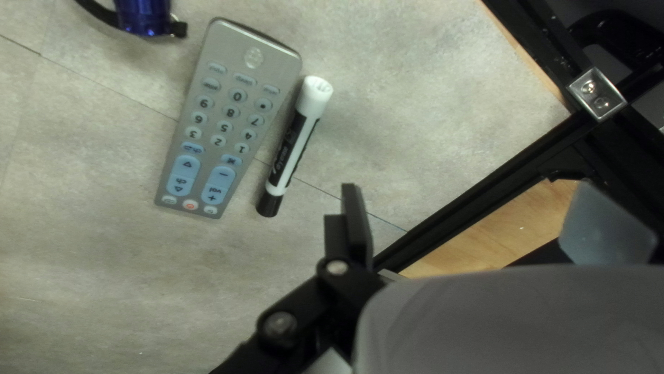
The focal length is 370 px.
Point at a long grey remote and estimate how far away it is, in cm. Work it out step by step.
Position in the image: (247, 68)
Opposite edges: (182, 109), (264, 135)
Apparent span = √((264 - 182)² + (135 - 109)²) = 86 px
True span ≈ 4.7 cm
Depth = focal length · true span / apparent span = 370 · 4.7 / 86 = 20.2 cm
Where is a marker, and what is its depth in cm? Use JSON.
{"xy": [316, 90], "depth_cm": 21.6}
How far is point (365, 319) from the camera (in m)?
0.077
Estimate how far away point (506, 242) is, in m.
0.378
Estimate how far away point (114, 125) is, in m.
0.240
